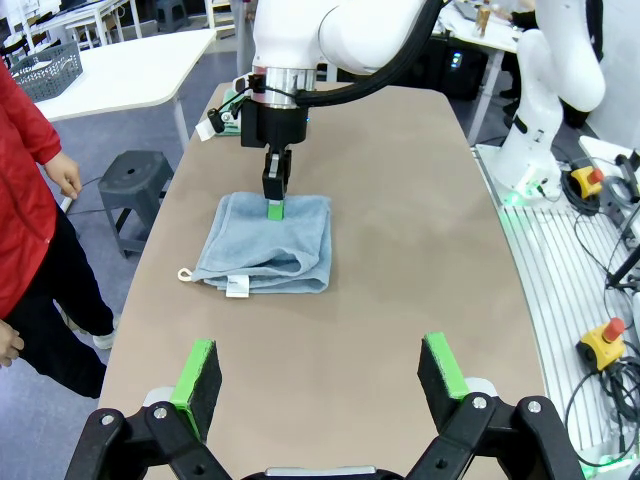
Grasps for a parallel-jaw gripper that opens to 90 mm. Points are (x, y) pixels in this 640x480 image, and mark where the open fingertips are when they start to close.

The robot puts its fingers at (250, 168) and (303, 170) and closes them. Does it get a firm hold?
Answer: Yes

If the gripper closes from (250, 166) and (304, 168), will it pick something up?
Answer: Yes

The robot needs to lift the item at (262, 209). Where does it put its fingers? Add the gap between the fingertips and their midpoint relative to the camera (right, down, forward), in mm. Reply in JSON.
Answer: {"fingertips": [[258, 158], [300, 172]], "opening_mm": 68, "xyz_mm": [-55, -114, 498]}

